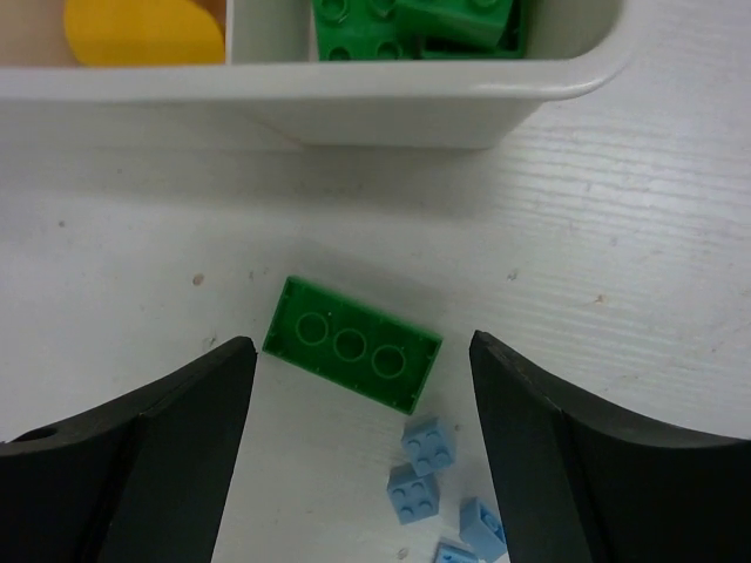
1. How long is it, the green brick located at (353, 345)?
63 mm
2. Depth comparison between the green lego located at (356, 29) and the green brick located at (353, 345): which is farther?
the green brick
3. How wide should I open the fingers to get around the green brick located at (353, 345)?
32 mm
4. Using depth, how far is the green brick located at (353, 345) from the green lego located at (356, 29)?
110 mm
